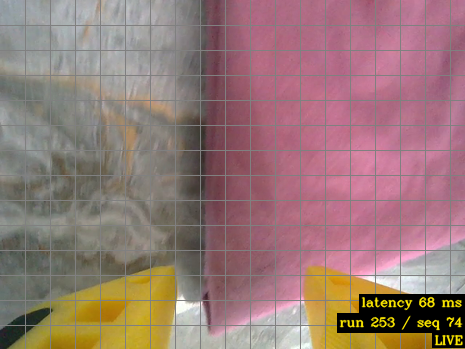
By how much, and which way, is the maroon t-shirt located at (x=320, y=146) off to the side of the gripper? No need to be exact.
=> About 1 inch to the right.
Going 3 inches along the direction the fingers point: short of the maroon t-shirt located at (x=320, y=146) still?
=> no
